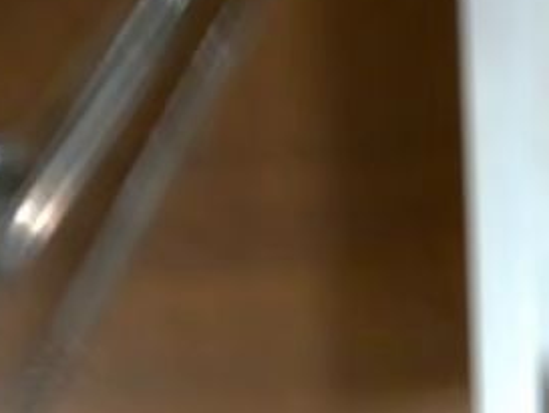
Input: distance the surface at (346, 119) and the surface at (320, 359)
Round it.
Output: About 9 centimetres
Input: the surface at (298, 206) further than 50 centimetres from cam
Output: No
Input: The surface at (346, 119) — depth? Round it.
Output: About 22 centimetres
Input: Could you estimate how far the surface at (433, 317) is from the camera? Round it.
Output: About 23 centimetres
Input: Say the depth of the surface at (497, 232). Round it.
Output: About 23 centimetres
